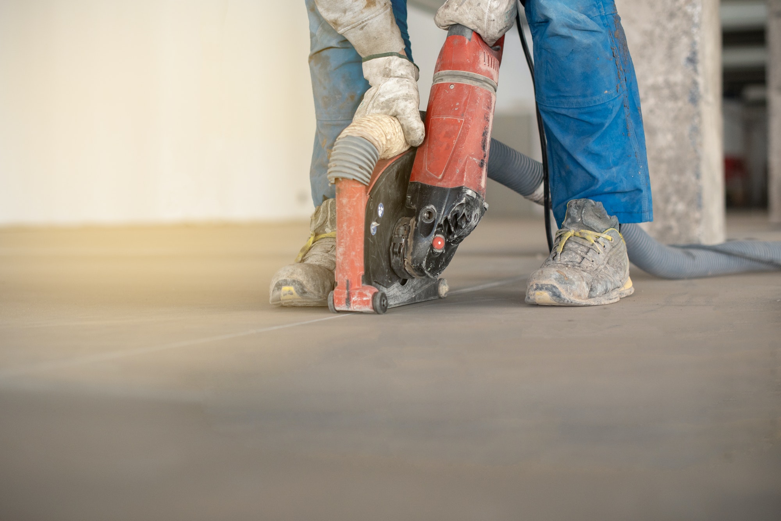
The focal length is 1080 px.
Question: The red concrete saw — how long is it?
Answer: Based on the photo, the length of the red concrete saw is estimated at 58 centimeters.

Question: Estimate the physical length of the saw hose connector from the picture.
Answer: Taking its longest dimension, the saw hose connector measures about 16 centimeters.

Question: Let's figure out how wide the saw hose connector is.
Answer: From the image, the width of the saw hose connector is estimated at 8 centimeters.

Question: Before the grasp: does the red concrete saw fit within a 12 centimeters grip aperture? Reply YES or NO.
Answer: NO

Question: Confirm or deny: the dirty white glove seen at (393, 94) is wider than 9 centimeters. Reply YES or NO.
Answer: YES

